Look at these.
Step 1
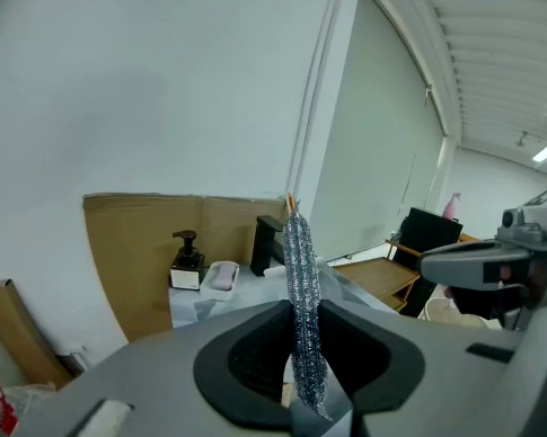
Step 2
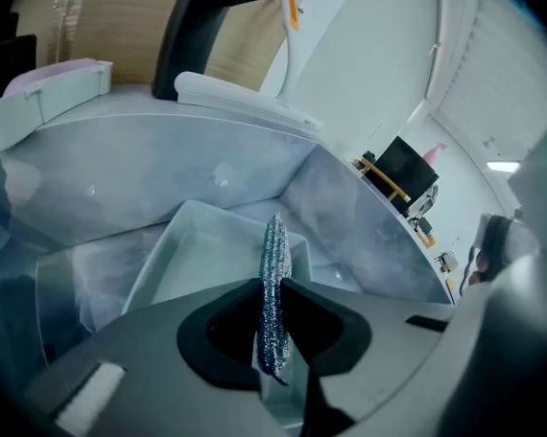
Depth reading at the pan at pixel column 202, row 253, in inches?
6.1
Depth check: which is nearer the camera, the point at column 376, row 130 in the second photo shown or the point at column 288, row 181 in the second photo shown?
point at column 288, row 181 in the second photo shown
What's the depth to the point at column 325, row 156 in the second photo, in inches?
8.6
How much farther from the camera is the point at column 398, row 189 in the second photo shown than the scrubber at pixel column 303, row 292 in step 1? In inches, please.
22.3
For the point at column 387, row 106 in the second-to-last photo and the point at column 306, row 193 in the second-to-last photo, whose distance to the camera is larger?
point at column 387, row 106 in the second-to-last photo
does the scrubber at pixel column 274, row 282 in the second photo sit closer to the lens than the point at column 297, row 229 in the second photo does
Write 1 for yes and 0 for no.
1
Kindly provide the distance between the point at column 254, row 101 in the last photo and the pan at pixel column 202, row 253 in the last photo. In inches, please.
7.1
